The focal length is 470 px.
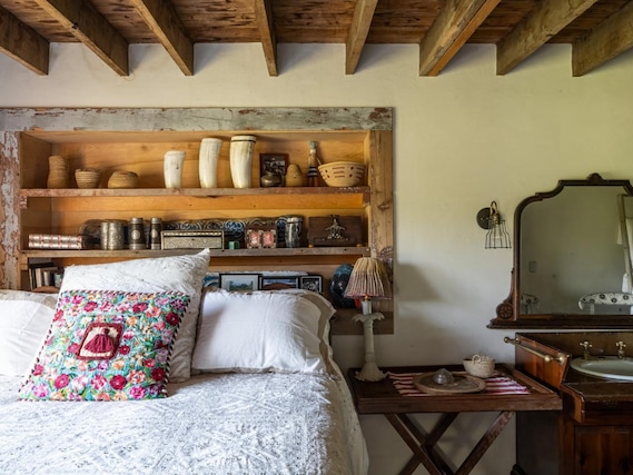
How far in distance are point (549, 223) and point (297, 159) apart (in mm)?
1389

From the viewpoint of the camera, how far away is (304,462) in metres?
1.12

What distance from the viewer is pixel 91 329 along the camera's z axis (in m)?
1.67

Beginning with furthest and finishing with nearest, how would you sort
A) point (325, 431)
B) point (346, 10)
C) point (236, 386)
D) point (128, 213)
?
point (128, 213), point (346, 10), point (236, 386), point (325, 431)

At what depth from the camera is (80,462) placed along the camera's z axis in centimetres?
111

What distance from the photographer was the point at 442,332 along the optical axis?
246 cm

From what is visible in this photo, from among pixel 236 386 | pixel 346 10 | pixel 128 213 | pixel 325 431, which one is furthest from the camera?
pixel 128 213

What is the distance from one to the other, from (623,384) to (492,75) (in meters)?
1.59

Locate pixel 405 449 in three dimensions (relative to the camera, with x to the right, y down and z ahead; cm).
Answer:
(46, 110, 244)

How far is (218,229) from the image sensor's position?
2.47 meters

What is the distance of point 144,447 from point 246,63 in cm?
190

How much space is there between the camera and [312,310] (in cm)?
208

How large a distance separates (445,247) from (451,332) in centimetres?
44

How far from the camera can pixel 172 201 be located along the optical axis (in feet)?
8.52

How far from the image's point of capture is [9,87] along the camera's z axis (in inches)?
95.1

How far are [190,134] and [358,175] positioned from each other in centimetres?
89

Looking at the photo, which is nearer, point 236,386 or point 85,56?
point 236,386

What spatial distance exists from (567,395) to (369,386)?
0.83 meters

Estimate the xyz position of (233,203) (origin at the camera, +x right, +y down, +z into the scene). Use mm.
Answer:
(-459, -190, 2586)

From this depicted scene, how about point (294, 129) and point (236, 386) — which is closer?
point (236, 386)

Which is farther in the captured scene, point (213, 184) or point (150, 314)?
point (213, 184)

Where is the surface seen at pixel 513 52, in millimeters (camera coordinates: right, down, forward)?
(959, -899, 2279)

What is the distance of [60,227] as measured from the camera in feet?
8.67
